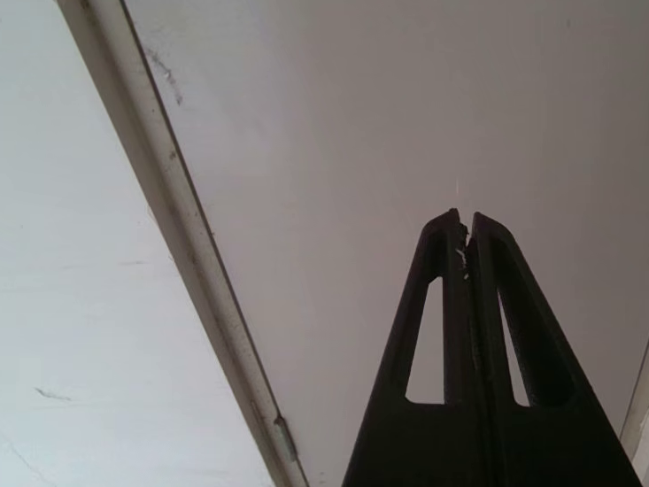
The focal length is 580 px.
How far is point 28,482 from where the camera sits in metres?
0.950

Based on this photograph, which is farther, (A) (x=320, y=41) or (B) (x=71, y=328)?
(B) (x=71, y=328)

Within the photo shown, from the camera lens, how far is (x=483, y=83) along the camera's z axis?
498mm

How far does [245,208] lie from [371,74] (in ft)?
0.637

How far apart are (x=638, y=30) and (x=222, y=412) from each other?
0.661 meters

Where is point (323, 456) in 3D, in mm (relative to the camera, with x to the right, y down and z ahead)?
(1, 334, 905)

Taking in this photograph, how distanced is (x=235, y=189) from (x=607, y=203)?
0.381m

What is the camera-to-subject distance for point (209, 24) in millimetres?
494

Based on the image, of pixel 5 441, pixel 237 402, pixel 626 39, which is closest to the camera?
pixel 626 39

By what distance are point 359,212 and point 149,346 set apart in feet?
1.009

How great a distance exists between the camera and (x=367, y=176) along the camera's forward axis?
0.571 m

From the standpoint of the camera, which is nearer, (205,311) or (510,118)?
(510,118)

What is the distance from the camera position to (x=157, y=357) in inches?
28.57

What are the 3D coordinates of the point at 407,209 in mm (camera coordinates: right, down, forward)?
(88, -36, 591)

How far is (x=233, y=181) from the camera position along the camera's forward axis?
590 mm

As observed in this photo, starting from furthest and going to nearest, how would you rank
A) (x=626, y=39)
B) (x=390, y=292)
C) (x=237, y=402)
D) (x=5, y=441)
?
1. (x=5, y=441)
2. (x=237, y=402)
3. (x=390, y=292)
4. (x=626, y=39)

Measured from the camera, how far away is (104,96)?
0.516m

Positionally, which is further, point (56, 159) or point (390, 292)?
point (390, 292)

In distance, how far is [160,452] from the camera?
865 millimetres

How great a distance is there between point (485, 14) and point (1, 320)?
616 mm

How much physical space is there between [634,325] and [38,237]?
2.230ft

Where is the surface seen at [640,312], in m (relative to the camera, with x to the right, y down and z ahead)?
(0.388, 0.084, 0.655)

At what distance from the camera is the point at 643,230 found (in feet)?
1.899
